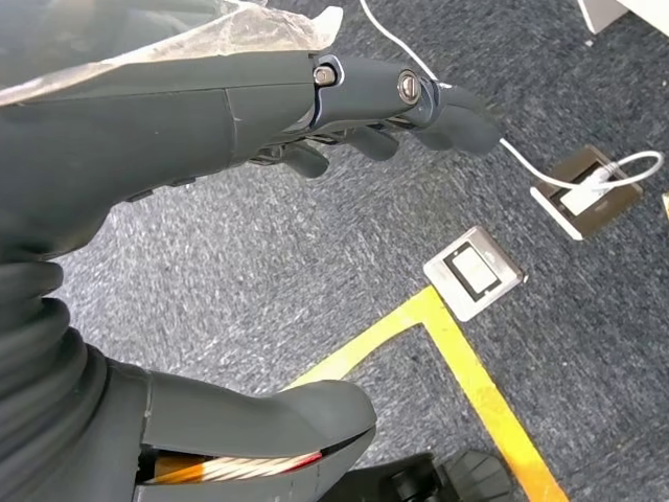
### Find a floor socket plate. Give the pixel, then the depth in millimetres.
x=473, y=272, 712 mm

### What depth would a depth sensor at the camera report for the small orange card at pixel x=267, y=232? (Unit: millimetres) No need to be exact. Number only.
Not in view.

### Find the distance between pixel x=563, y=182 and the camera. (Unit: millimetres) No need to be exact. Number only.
697

